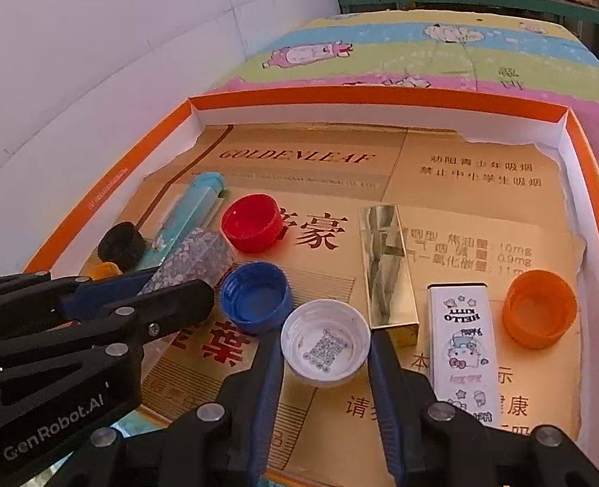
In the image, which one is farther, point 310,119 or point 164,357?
point 310,119

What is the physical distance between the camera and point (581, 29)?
47.51 inches

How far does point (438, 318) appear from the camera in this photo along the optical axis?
123 mm

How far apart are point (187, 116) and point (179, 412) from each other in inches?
9.59

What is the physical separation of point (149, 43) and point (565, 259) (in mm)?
418

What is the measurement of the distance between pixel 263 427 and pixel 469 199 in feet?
0.499

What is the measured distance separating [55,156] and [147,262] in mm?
181

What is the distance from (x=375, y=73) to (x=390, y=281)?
27.0 cm

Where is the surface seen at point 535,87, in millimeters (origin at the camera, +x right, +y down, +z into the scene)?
(217, -149, 263)

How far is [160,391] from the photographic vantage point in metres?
0.141

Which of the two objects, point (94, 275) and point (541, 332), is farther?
point (94, 275)

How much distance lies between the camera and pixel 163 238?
7.38 inches

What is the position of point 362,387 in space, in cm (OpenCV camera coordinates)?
(2.3, 5.3, 12.5)

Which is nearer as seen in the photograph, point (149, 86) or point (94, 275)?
point (94, 275)

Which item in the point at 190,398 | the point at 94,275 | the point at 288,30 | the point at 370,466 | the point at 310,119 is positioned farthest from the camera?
the point at 288,30

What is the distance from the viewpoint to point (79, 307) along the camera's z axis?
0.131 meters

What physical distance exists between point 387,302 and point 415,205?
7.2 cm

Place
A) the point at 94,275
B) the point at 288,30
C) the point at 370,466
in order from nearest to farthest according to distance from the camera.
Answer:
1. the point at 370,466
2. the point at 94,275
3. the point at 288,30

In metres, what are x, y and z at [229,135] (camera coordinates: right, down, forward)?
(-0.059, -0.090, 0.288)

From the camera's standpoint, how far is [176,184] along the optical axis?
0.241 metres

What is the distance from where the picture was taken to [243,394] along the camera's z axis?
8.8 centimetres

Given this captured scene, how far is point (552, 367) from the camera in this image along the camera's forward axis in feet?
0.353

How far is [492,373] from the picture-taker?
103 mm
